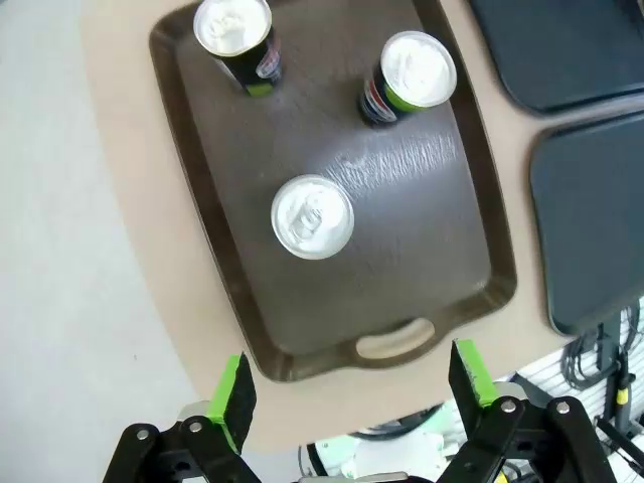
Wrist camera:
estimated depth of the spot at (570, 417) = 7.8 cm
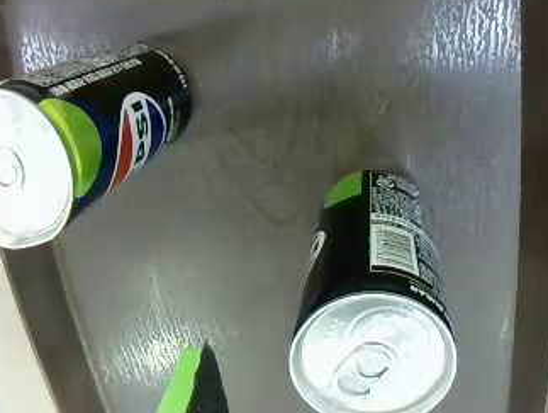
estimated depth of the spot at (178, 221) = 31.0 cm
